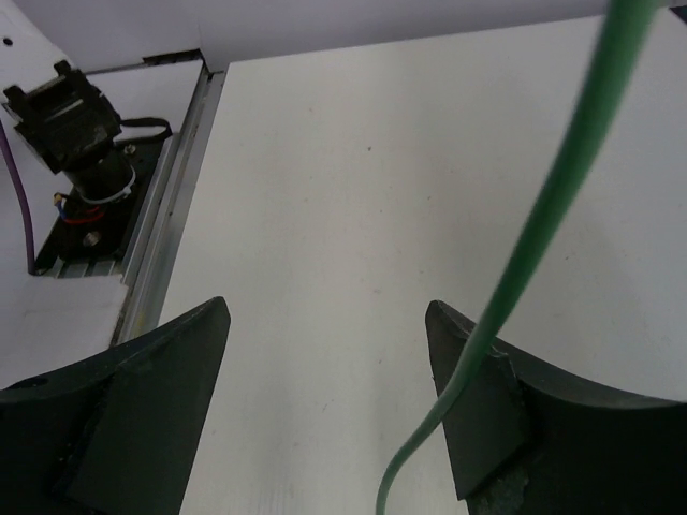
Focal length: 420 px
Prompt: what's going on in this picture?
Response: a gripper's two dark fingers are open over a pale, speckled surface, with a long thin strand hanging close to the camera and a robot arm's base off to the left.

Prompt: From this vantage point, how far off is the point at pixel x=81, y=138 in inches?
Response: about 15.8 inches

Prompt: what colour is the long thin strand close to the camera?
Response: it's green.

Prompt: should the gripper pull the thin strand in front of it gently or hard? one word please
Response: gently

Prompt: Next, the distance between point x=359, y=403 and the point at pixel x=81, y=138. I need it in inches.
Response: about 14.1 inches

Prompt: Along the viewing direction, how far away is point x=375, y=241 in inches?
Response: about 16.2 inches

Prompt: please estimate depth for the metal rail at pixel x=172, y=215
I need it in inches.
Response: about 19.2 inches

